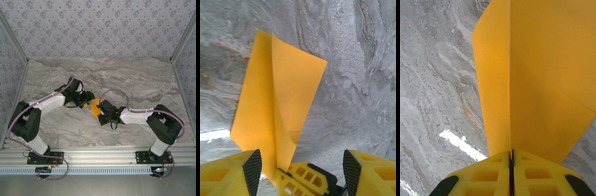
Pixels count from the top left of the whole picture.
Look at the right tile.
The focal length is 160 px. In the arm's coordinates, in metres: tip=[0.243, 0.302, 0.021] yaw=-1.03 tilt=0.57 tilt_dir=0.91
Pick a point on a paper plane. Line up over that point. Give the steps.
Paper plane: at (550, 73)
Where the gripper would land: (513, 155)
Gap right in the picture ≈ 0.024 m
Gap up in the picture ≈ 0.050 m
Picture right, in the arm's axes = (cos(yaw), sin(yaw)) = (cos(-1.03), sin(-1.03)) = (0.515, -0.857)
Picture up, in the arm's axes = (-sin(yaw), cos(yaw)) = (0.857, 0.515)
Move = gap right × picture right + gap up × picture up = 0.024 × (0.515, -0.857) + 0.050 × (0.857, 0.515) = (0.055, 0.005) m
Target = tip + move = (0.243, 0.302) + (0.055, 0.005) = (0.298, 0.307) m
Distance to move = √(0.055² + 0.005²) = 0.055 m
Lined up already (within 0.02 m)? 0.055 ≥ 0.02, so no
